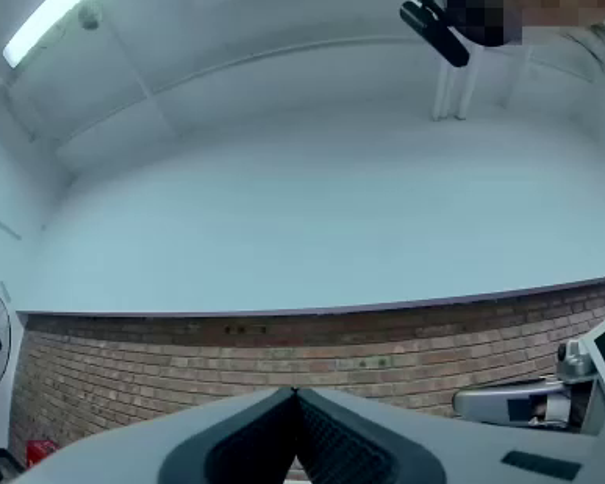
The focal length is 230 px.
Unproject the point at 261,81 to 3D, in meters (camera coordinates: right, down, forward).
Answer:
(-0.342, -1.377, 1.835)

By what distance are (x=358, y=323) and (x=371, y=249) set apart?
0.37 m

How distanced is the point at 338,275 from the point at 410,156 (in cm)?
97.5

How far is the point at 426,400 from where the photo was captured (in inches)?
31.92

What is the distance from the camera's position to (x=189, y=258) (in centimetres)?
128.5

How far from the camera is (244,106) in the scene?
6.601ft

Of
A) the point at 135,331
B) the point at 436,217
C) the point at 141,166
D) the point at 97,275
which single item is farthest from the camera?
the point at 141,166

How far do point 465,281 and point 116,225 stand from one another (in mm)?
2381

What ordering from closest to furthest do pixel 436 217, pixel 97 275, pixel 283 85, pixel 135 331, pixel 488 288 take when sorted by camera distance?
pixel 488 288 → pixel 436 217 → pixel 135 331 → pixel 97 275 → pixel 283 85

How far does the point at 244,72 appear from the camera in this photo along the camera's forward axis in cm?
176.1

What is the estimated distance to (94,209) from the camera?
1.88 m

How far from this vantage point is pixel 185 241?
4.482 ft

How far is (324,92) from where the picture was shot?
1910 mm

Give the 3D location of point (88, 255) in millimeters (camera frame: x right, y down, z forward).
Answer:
(-1750, 59, 1539)

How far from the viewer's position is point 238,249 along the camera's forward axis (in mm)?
1254

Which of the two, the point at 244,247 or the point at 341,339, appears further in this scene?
the point at 244,247

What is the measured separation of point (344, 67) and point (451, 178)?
1.25m

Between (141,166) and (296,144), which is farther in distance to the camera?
(141,166)

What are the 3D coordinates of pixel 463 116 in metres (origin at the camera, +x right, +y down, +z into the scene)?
(1.303, -1.068, 1.628)

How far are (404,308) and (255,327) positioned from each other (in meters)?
0.76

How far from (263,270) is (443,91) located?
183.4 cm

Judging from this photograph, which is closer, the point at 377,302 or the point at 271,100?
the point at 377,302

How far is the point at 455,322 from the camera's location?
3.207 feet
